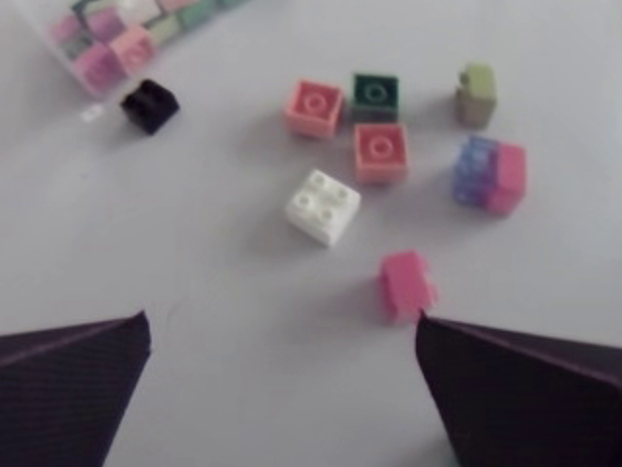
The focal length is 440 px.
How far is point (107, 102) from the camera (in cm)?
33.7
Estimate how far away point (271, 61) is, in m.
0.332
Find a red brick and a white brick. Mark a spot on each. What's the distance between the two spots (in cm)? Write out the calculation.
Red brick: at (407, 281), depth ≈ 21.5 cm
White brick: at (323, 203), depth ≈ 25.2 cm
Offset across the image ≈ 5.6 cm
Depth offset = 25.2 - 21.5 = 3.7 cm
Distance = sqrt(offset across the image^2 + depth offset^2) = sqrt(5.6^2 + 3.7^2) = 6.7 cm
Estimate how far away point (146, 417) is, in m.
0.228
